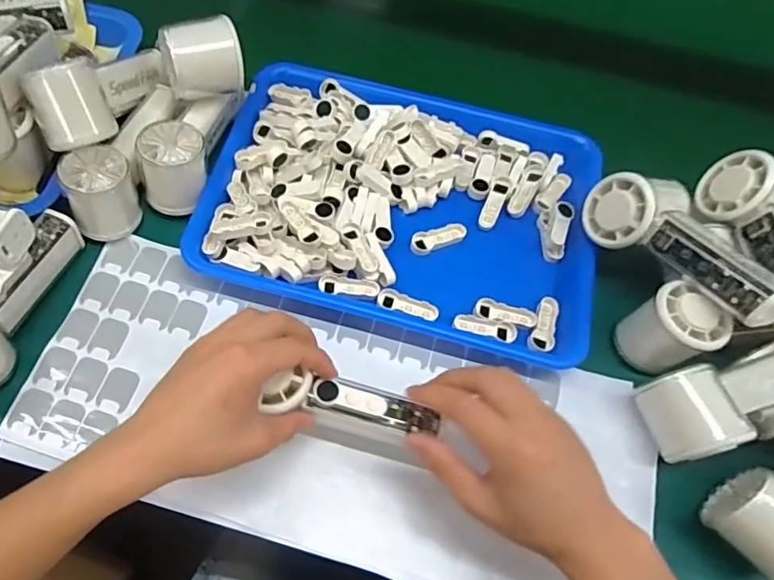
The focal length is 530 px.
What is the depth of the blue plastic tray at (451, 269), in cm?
47.1
